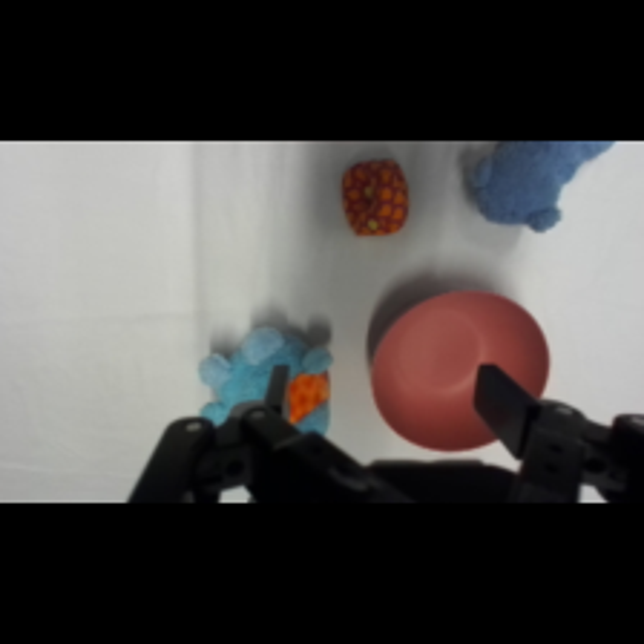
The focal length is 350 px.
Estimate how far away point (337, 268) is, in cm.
38.2
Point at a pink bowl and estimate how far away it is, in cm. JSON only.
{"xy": [424, 378], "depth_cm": 41.4}
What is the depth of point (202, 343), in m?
0.409
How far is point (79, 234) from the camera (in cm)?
37.4
